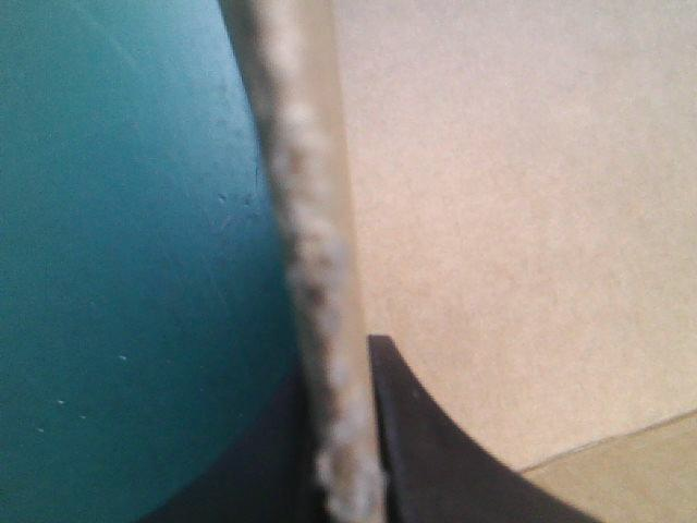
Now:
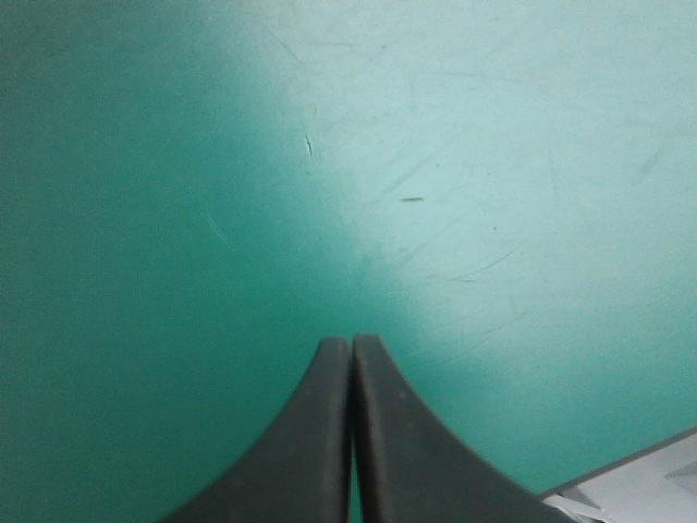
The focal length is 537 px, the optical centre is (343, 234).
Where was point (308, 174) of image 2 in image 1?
out of view
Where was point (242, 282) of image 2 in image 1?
out of view
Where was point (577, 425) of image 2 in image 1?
out of view
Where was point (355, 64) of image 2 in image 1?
out of view
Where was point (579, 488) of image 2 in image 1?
out of view
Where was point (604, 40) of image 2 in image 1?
out of view
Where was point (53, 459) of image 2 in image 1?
out of view
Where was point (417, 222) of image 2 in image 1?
out of view
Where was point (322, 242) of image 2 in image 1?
out of view
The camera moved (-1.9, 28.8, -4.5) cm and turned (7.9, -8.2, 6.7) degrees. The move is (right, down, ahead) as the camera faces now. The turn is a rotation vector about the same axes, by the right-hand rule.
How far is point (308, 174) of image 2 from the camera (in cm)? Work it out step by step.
Match in image 1: out of view, so can't triangulate
Depth ~ 23.6 cm
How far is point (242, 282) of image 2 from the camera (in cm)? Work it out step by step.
Match in image 1: out of view, so can't triangulate
Depth ~ 23.2 cm
